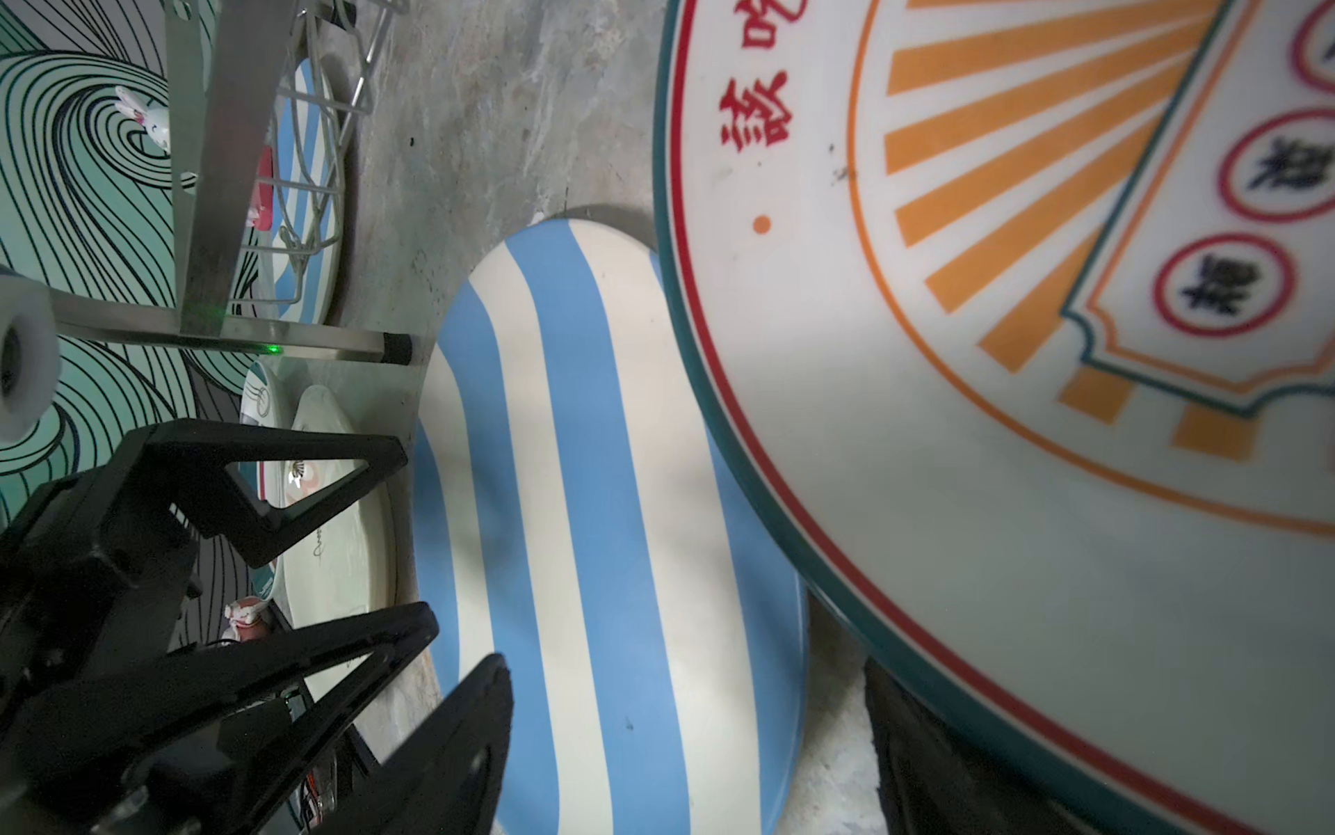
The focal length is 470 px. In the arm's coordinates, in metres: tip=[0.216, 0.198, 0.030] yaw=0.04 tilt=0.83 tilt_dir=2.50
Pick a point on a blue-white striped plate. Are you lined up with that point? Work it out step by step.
Blue-white striped plate: at (600, 561)
Spot straight below the gripper: (743, 639)
Offset right in the image ≈ -0.057 m
Offset up in the image ≈ 0.006 m
Image right, in the arm's axes = (cos(yaw), sin(yaw)) = (cos(0.04), sin(0.04)) = (0.999, 0.040)
Image up, in the arm's axes = (-sin(yaw), cos(yaw)) = (-0.040, 0.999)
Move = offset right · image right + offset up · image up = -0.057 · (0.999, 0.040) + 0.006 · (-0.040, 0.999) = (-0.057, 0.004) m
New position = tip + move = (0.216, 0.198) + (-0.057, 0.004) = (0.159, 0.202) m
Distance to move = √((-0.057)² + 0.004²) = 0.057 m
Lined up (within 0.02 m)? 0.057 ≥ 0.02, so no
